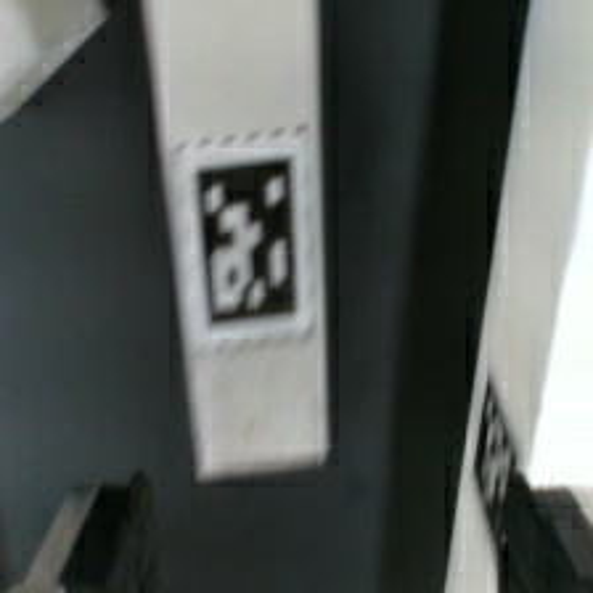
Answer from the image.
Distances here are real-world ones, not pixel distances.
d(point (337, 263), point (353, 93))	2.7 centimeters
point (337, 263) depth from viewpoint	11.9 centimeters
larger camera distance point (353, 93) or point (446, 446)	point (446, 446)
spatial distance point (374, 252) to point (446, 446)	4.5 centimeters
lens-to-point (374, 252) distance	11.8 centimeters
